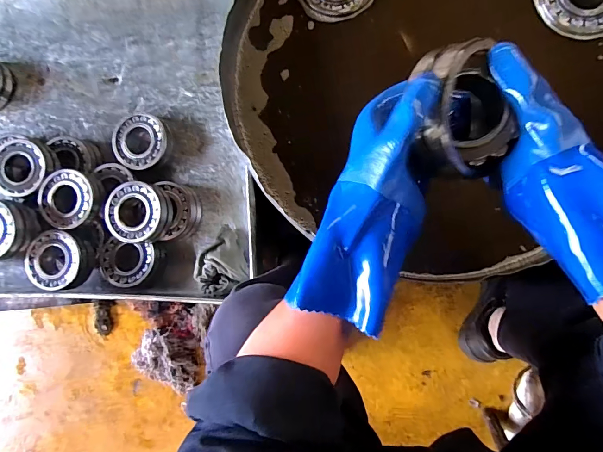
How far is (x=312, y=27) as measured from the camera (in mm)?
528

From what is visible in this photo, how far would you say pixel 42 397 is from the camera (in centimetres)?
90.3

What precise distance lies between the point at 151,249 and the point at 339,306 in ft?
1.68

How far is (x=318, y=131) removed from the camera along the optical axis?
1.720 ft

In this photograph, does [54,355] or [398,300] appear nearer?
[398,300]

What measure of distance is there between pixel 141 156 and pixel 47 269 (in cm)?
27.6

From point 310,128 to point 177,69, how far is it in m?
0.38

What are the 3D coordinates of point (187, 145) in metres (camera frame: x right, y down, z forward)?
(-0.229, -0.162, 0.728)

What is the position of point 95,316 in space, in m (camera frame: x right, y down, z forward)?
(-0.487, 0.214, 0.858)

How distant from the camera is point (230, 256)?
644mm

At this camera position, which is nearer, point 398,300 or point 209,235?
point 209,235

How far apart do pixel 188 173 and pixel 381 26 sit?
1.443 feet

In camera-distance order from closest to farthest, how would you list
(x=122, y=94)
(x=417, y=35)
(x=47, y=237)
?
(x=417, y=35) < (x=47, y=237) < (x=122, y=94)

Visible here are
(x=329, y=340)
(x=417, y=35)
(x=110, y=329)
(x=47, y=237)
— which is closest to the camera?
(x=329, y=340)

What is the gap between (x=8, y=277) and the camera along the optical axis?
755 millimetres

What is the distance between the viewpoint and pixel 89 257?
689 millimetres

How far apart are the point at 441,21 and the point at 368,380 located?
0.69 meters

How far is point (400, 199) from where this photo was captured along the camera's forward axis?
0.30 meters

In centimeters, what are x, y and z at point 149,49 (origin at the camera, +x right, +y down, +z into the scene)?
(-30.6, -35.6, 73.1)

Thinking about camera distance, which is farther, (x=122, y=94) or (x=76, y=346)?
(x=76, y=346)

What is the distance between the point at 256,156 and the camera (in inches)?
20.55

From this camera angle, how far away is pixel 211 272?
0.65 meters

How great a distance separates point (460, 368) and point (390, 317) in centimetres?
17.3
